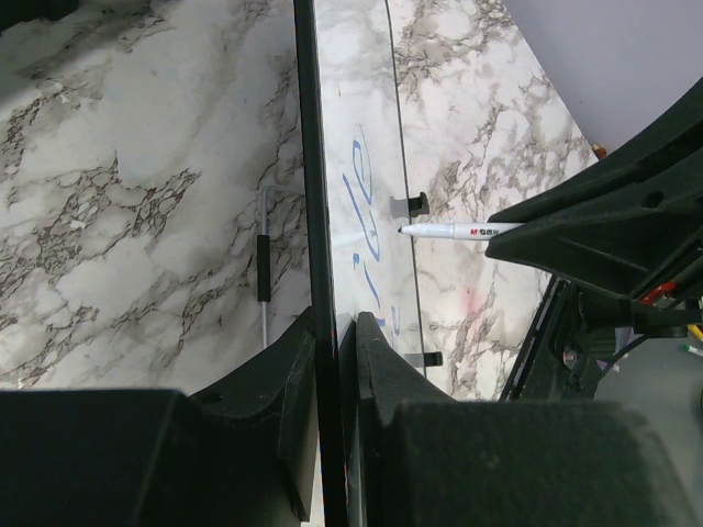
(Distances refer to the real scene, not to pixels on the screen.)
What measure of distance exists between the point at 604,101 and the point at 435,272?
47.5 cm

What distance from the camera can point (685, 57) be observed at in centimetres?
59.3

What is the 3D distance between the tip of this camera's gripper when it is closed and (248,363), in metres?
0.06

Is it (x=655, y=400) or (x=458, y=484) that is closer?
(x=458, y=484)

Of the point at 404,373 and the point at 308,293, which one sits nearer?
the point at 404,373

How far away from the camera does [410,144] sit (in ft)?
1.53

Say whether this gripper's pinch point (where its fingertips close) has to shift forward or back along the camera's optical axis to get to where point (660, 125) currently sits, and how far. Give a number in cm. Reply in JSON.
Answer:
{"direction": "forward", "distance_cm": 5.0}

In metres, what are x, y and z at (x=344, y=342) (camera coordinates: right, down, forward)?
(-0.003, 0.021, 0.123)

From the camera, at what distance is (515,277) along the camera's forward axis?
1.745 ft

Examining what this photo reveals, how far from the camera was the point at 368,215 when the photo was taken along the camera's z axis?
193 millimetres

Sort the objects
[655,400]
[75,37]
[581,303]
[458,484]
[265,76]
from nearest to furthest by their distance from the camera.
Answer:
[458,484], [75,37], [265,76], [581,303], [655,400]

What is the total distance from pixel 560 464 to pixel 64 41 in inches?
14.69

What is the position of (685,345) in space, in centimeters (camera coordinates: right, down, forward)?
(59.8, 13.8, 76.7)

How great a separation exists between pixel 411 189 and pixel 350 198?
308mm

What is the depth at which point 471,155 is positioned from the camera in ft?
1.72

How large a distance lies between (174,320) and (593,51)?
2.285ft

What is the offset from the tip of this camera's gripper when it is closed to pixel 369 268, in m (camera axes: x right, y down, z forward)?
(0.013, -0.019, 0.029)

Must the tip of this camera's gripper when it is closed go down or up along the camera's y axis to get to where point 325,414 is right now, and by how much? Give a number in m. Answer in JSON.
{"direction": "down", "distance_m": 0.019}

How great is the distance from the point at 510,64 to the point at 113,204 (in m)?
0.56

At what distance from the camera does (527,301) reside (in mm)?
538

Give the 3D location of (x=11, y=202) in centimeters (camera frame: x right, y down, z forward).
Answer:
(-20.7, -4.0, 25.7)

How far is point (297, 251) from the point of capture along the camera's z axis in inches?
14.28

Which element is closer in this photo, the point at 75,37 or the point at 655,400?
the point at 75,37

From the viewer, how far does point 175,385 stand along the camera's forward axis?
29.2 centimetres

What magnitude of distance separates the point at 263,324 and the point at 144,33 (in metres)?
0.24

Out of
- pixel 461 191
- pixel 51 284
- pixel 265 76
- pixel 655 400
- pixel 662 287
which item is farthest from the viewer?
pixel 655 400

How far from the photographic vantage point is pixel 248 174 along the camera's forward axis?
0.35 m
